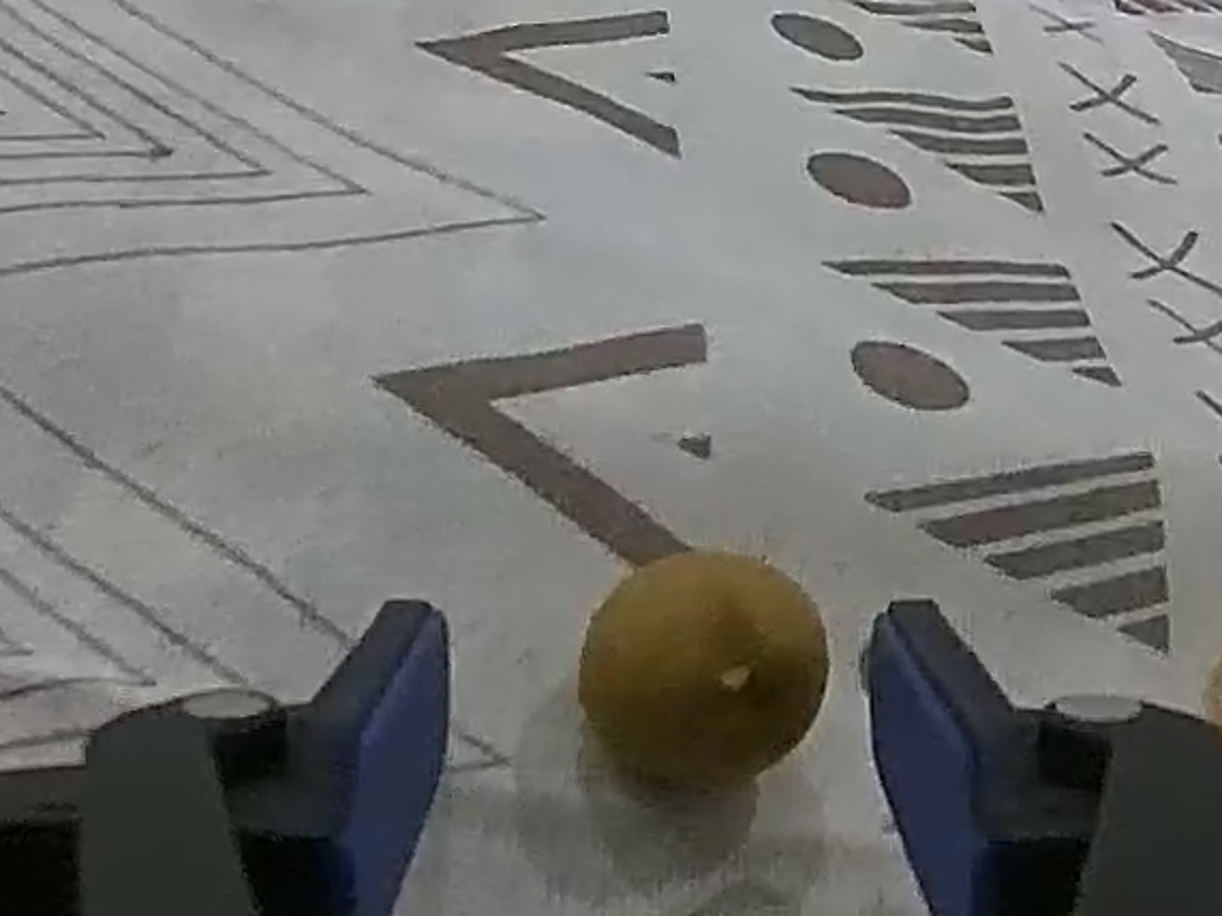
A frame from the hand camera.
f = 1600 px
Would you mind estimating how wide the larger greenish-brown round fruit seen at <703, 662> is? Reply in plain English.
About 27 mm across.
I'd like the distance from the camera to the larger greenish-brown round fruit seen at <703, 662>. Reply in plain English.
That's 165 mm.
